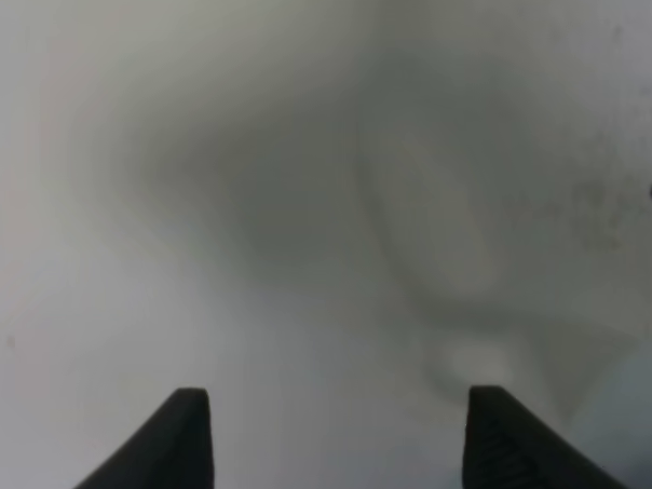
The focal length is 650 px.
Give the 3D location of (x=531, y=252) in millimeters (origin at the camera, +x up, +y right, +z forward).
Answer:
(-2, 59, 189)

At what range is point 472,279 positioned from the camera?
19.1 cm

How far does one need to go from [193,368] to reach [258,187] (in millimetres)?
59

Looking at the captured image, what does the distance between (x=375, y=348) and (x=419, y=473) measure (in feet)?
0.12

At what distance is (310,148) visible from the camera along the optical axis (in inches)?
7.84

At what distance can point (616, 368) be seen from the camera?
18.4 cm

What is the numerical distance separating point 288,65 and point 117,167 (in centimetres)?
6.3

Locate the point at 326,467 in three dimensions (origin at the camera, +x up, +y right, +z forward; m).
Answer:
(-0.066, 0.000, 0.194)

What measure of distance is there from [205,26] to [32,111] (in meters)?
0.06

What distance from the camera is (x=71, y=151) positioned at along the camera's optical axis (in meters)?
0.21

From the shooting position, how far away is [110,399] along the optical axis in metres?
0.21

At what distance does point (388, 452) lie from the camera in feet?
0.63

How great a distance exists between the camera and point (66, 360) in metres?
0.21

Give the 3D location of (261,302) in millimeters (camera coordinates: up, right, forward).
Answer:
(-18, -20, 200)

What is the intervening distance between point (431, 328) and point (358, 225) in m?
0.04

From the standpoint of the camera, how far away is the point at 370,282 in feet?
0.64

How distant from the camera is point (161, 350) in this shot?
204mm
